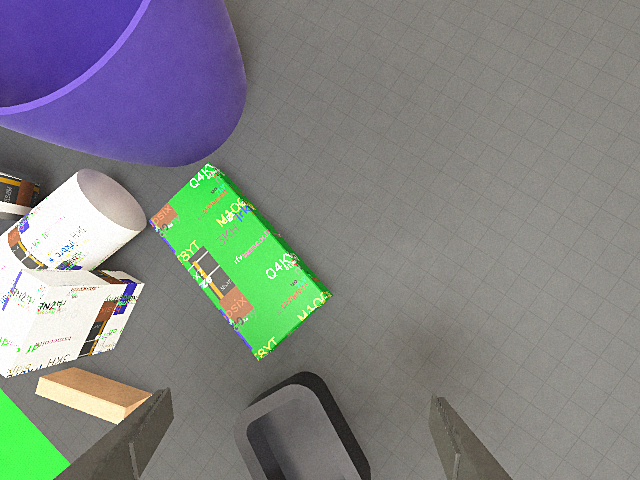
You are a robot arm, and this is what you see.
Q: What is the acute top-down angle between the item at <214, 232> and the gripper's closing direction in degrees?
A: 47
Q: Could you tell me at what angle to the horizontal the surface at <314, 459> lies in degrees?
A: 0
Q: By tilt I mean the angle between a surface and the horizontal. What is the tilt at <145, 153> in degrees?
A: 82
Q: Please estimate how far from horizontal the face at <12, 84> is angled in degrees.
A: 85
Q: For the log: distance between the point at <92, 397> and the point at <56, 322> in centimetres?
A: 6.2
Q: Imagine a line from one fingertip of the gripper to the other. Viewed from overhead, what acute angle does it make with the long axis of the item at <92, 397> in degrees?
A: 12
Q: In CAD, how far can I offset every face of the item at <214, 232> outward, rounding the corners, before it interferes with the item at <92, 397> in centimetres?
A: 8.8
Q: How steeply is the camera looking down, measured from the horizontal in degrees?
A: 78
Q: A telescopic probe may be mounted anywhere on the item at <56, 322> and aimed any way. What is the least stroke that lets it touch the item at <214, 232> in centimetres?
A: 4.4
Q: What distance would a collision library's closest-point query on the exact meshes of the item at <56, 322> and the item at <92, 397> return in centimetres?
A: 2.2
